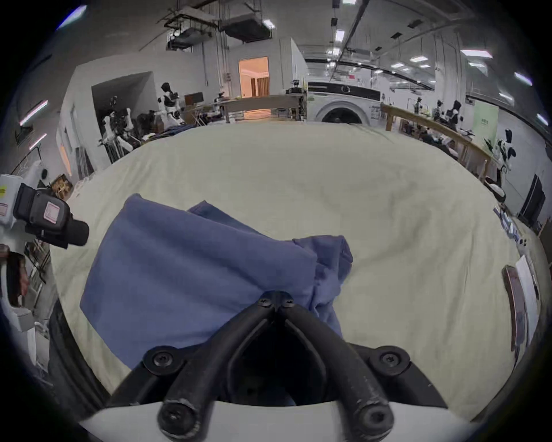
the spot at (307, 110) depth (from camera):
1.080 m.
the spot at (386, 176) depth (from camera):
0.265 m.
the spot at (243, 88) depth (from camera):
5.141 m.
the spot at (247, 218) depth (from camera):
0.193 m.
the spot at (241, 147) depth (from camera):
0.409 m.
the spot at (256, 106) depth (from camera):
1.252 m.
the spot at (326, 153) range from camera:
0.348 m.
